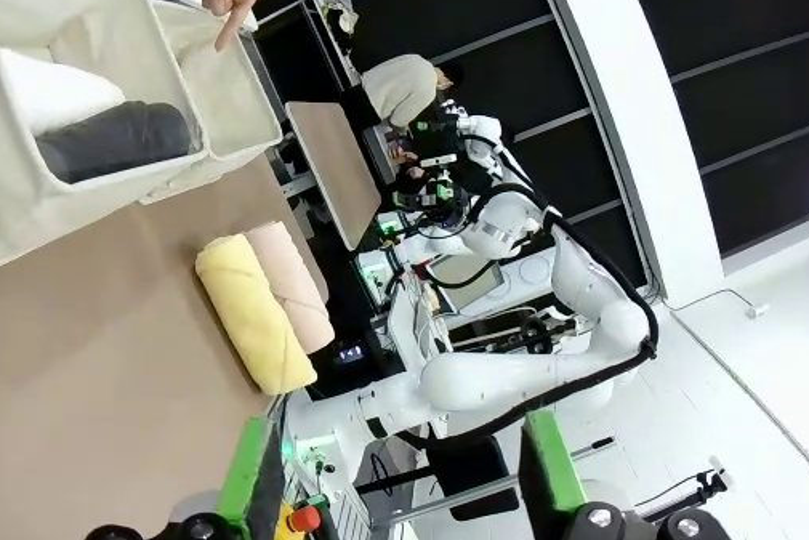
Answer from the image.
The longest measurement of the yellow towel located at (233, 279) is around 21 centimetres.
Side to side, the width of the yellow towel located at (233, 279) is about 7 centimetres.
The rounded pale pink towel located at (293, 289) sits 88 centimetres from the camera.
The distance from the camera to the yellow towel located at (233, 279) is 70 centimetres.
